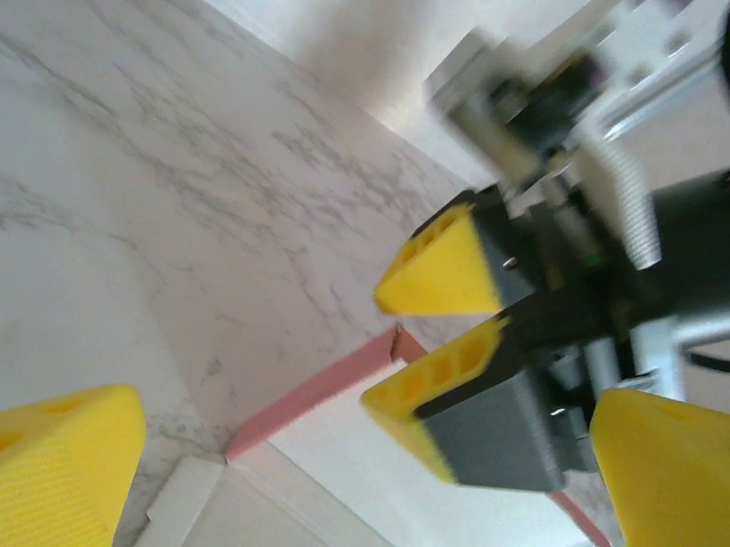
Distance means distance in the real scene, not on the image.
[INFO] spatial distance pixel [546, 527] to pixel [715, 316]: 17.1 cm.
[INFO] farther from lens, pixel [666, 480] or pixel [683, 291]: Pixel [683, 291].
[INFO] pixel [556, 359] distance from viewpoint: 12.0 cm.
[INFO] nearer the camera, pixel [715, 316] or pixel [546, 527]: Pixel [715, 316].
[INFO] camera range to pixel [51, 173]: 26.6 cm.
